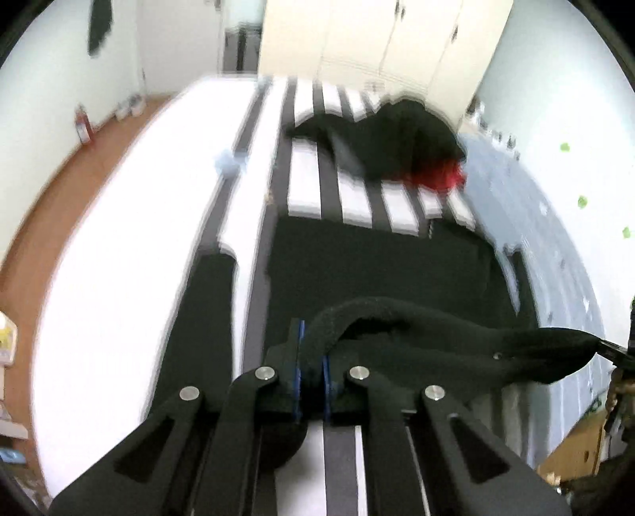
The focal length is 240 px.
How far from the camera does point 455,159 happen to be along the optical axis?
0.517 m

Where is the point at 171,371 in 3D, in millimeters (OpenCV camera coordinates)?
(-166, 126, 227)

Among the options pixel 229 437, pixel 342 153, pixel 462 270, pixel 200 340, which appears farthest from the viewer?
pixel 342 153

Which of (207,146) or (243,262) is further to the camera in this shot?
(207,146)

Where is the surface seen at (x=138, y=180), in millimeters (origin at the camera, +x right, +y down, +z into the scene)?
(-359, -165, 381)

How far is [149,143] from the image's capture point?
452 millimetres

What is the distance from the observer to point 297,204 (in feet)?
1.405

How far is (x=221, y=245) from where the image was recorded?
348mm

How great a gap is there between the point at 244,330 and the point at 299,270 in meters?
0.114

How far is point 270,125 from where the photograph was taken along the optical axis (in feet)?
1.924

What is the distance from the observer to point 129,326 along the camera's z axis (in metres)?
0.244

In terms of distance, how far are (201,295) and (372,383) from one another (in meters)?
0.277

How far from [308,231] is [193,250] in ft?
0.601

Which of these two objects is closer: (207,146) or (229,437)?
(229,437)

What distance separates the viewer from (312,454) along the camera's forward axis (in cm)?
21.5

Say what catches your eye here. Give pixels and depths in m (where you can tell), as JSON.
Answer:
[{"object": "cream wardrobe", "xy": [377, 35]}, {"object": "black garment", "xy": [397, 278], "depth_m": 0.362}]

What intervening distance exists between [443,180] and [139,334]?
71.9 cm

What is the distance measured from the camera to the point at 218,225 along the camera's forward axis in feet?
1.204
